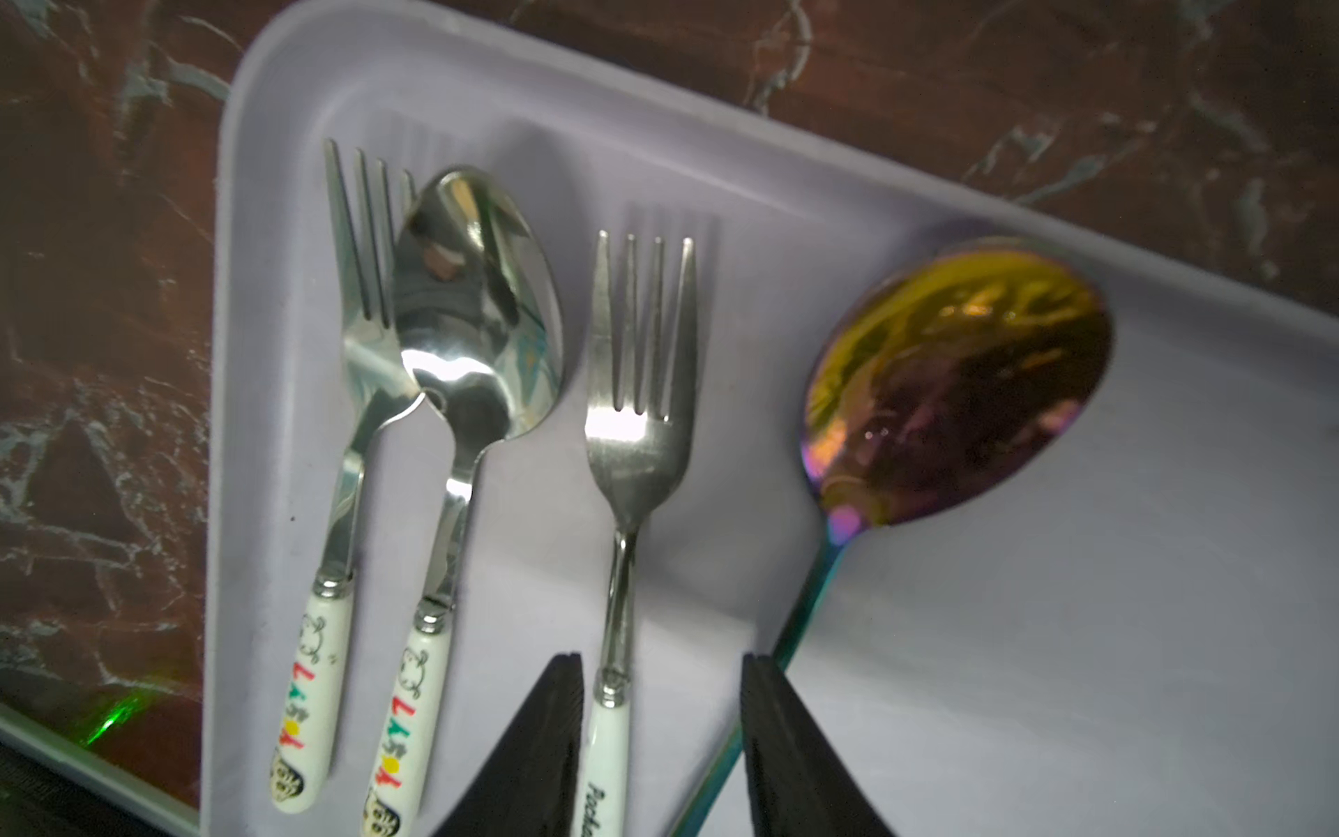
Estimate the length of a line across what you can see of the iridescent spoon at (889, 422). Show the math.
Actual size ≈ 3.5 cm
Edge pixels: (825, 346), (958, 503)
Size in the image = √((958 - 825)² + (503 - 346)²) = 206 px
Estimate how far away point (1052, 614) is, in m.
0.096
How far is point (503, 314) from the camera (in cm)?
8.5
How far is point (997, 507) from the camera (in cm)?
9.3
